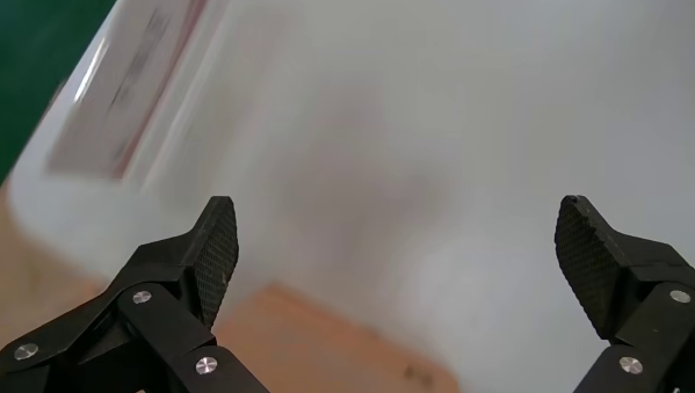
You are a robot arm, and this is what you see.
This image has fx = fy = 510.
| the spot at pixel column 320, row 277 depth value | 39 cm |
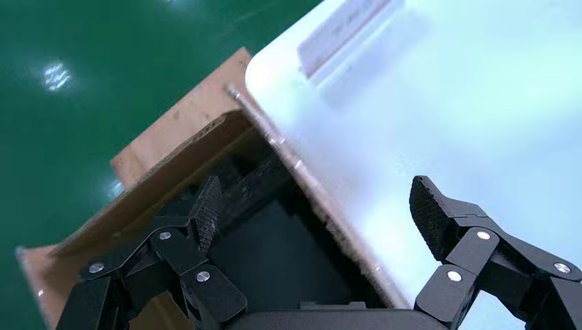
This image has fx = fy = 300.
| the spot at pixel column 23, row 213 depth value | 50 cm |
